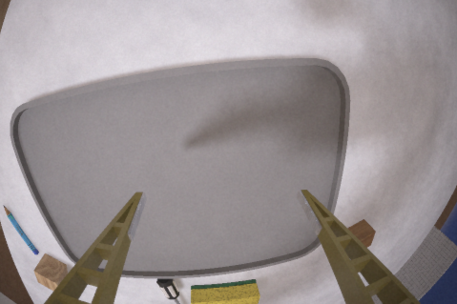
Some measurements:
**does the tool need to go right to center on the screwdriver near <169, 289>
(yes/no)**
No

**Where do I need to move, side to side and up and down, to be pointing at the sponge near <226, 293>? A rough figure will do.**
Right by 1 cm and down by 19 cm

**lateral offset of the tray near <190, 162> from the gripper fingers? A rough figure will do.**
Left by 2 cm

